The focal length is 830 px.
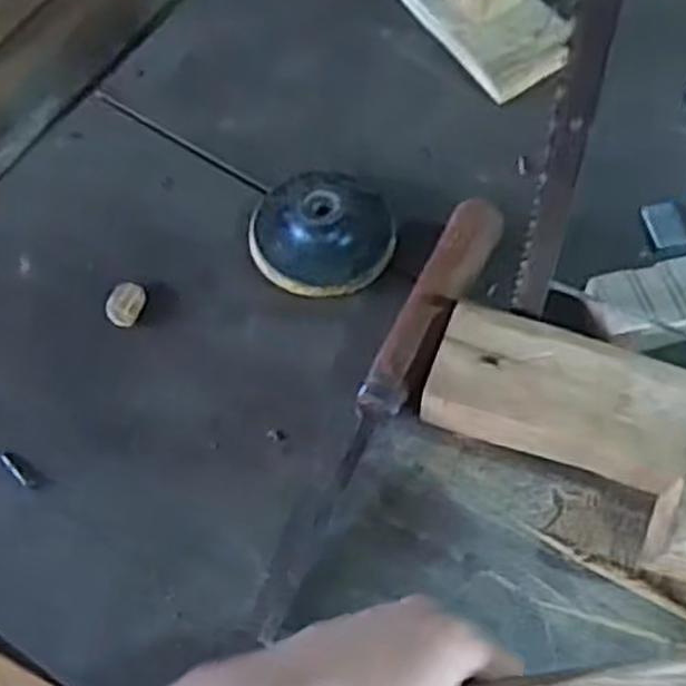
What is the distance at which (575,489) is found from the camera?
1.554 feet

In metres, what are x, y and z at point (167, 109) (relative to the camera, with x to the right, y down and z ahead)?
(-0.121, -0.151, 0.610)

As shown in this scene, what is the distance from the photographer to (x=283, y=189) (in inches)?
22.43

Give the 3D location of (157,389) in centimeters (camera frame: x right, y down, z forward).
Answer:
(-11.3, 3.2, 50.5)

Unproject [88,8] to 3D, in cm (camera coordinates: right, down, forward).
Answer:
(-37.1, -46.4, 131.9)

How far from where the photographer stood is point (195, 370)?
0.51 meters

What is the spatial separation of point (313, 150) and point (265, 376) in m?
0.17

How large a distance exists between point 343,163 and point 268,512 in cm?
25.4

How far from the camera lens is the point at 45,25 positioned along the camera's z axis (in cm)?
129.3

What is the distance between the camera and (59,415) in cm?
49.6

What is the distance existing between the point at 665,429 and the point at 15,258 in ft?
1.33

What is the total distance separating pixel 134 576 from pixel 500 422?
0.22 meters

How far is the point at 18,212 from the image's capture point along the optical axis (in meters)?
0.57

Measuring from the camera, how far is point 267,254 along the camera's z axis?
547 millimetres

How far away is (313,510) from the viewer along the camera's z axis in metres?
0.46

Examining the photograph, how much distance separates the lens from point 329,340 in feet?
1.70
